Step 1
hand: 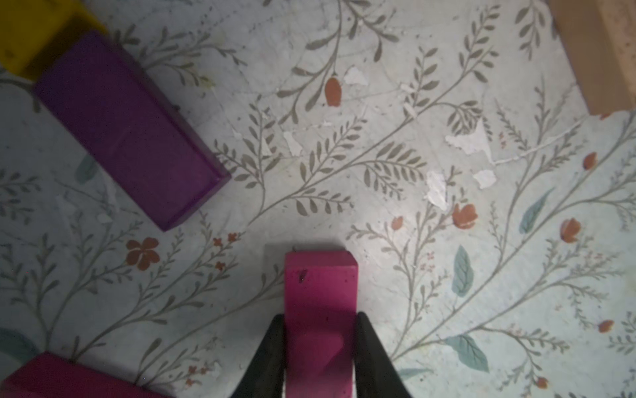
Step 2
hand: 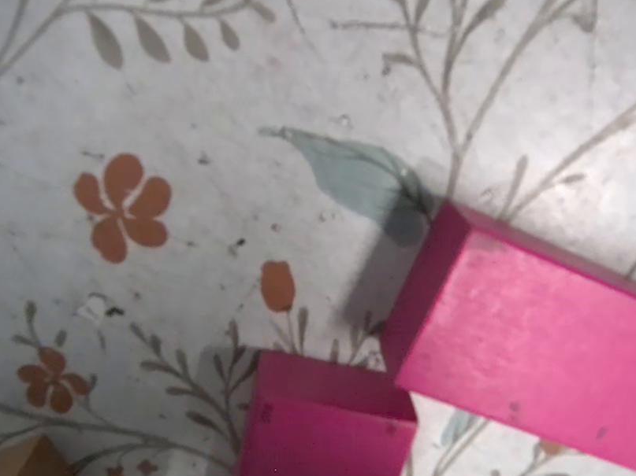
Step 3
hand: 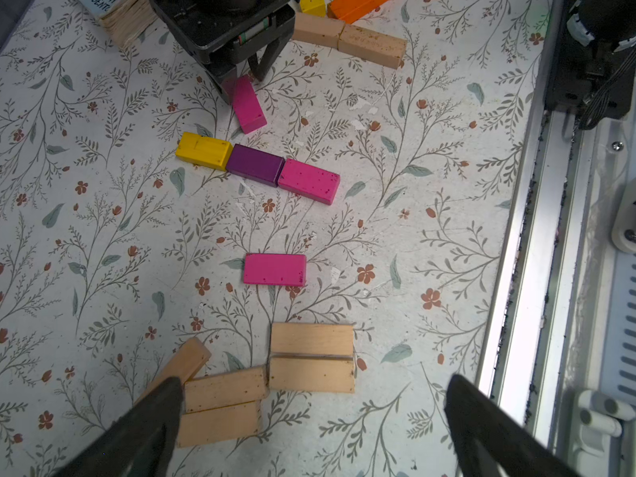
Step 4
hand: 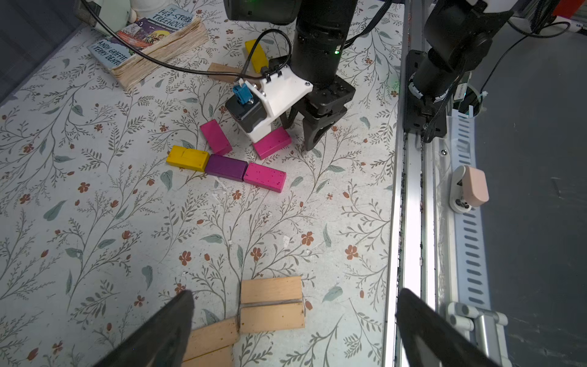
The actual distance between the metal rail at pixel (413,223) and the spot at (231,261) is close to 26.5 cm.
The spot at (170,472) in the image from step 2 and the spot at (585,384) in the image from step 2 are 8.1 cm apart.
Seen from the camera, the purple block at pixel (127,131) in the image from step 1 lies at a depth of 7.5 cm.
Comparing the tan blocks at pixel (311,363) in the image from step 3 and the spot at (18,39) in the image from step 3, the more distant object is the spot at (18,39) in the image from step 3.
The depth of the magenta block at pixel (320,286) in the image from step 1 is 8.4 cm.
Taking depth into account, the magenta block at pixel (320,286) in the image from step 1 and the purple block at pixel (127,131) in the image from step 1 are 8.4 cm apart.
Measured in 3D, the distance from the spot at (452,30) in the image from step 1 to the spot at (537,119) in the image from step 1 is 5.4 cm.
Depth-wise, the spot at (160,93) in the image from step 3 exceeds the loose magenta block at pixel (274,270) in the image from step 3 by 7.7 cm.
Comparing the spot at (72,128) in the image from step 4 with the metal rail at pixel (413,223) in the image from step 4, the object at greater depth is the spot at (72,128) in the image from step 4.
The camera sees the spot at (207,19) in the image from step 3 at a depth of 18.8 cm.
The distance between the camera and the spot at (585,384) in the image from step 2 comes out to 8.9 cm.
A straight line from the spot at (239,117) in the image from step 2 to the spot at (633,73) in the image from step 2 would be 6.4 cm long.
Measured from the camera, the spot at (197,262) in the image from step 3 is 28.1 cm away.
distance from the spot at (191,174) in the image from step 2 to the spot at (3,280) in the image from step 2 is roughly 3.8 cm
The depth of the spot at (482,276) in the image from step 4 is 27.4 cm.
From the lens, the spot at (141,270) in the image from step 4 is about 27.1 cm away.
